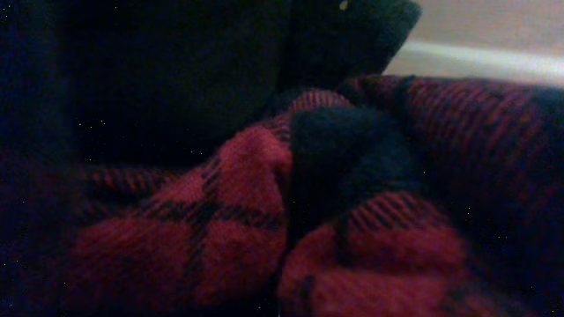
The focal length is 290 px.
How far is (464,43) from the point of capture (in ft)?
0.455

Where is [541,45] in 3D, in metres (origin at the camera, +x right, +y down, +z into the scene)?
(0.137, -0.058, 0.148)

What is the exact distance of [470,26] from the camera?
0.136m

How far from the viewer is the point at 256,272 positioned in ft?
0.204

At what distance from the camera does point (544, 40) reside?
0.484ft

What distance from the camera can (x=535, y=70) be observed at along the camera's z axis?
15.3 cm

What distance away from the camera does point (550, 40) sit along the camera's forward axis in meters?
0.148

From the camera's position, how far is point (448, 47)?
138 mm

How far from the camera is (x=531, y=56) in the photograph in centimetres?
14.9

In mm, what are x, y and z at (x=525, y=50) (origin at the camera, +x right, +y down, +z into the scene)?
(128, -55, 147)

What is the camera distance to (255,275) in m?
0.062

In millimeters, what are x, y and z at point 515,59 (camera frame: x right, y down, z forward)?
(123, -51, 148)
